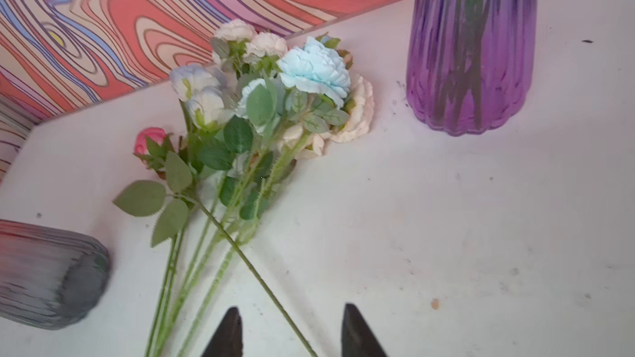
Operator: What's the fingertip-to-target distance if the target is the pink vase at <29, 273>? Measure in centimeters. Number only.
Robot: 35.3
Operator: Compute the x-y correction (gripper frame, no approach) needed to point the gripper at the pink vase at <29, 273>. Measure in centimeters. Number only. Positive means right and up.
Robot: -26.5, -16.2
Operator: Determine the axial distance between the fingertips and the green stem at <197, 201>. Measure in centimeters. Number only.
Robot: 22.7
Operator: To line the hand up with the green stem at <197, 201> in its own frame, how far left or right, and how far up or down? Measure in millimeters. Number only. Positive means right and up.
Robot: -99, -121
